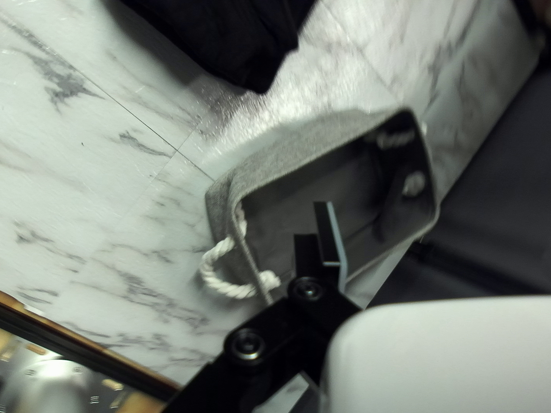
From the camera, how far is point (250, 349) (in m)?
0.093

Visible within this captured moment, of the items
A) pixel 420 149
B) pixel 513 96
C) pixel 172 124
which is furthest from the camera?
pixel 513 96

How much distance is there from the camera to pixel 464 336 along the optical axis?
0.072 metres

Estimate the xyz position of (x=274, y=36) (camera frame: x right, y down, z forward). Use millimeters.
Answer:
(-1, -199, 472)

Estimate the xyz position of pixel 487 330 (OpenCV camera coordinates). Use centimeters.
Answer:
(3.8, 2.3, 7.3)

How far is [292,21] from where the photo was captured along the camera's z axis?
473 mm

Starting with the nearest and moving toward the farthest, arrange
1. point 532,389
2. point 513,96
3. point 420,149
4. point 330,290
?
point 532,389, point 330,290, point 420,149, point 513,96

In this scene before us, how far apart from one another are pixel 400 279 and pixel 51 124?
653 mm

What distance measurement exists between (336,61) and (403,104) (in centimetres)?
15.4

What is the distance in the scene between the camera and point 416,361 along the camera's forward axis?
0.068 m

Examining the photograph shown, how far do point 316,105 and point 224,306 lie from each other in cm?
34.5

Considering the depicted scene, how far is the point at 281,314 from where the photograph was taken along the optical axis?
4.09 inches

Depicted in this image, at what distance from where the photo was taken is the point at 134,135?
1.713 ft

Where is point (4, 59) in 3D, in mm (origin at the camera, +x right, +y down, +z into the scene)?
(-302, -164, 447)

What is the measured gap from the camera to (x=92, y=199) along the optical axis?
51.6cm

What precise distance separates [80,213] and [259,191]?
0.798ft

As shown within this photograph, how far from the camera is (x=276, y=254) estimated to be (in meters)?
0.641

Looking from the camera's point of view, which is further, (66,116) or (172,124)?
(172,124)

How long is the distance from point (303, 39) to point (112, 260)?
41.5 cm

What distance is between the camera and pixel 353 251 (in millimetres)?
674

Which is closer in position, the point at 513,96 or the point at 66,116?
the point at 66,116

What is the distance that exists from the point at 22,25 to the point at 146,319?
0.399 m
